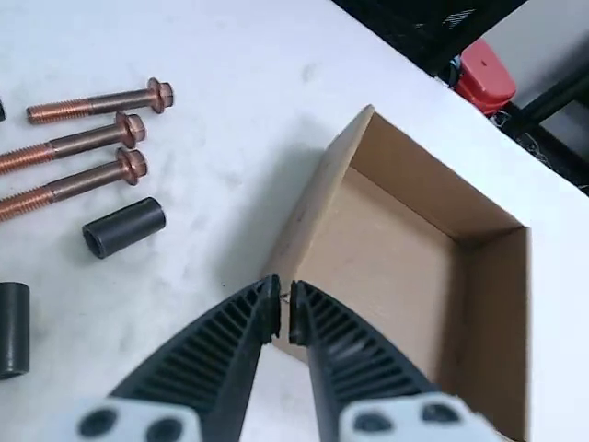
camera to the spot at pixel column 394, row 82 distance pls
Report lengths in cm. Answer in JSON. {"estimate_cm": 44.7}
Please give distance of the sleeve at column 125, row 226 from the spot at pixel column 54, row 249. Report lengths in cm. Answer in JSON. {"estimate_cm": 3.7}
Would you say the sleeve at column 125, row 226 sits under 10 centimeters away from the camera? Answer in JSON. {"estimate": false}
